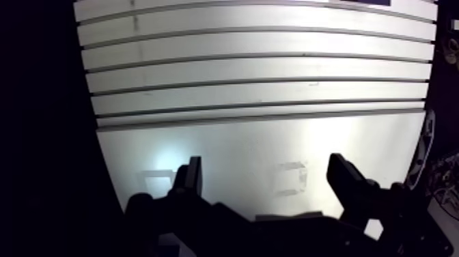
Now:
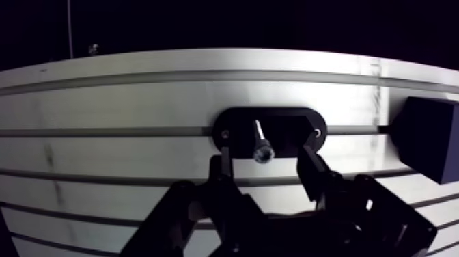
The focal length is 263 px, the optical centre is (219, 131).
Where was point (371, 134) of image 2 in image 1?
out of view
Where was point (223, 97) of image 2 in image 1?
out of view
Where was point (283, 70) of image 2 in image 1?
out of view
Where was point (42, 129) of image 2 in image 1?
out of view
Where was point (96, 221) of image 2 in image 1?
[160, 37]
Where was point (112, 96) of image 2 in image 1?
out of view
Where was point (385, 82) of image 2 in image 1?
out of view
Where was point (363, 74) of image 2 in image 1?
out of view
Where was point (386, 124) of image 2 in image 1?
out of view
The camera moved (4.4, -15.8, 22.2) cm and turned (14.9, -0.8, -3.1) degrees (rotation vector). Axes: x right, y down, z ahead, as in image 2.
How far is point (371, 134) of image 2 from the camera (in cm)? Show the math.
In image 1: out of view, so can't triangulate
Depth: about 23.7 cm
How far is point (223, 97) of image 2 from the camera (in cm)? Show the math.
In image 1: out of view, so can't triangulate
Depth: about 22.9 cm
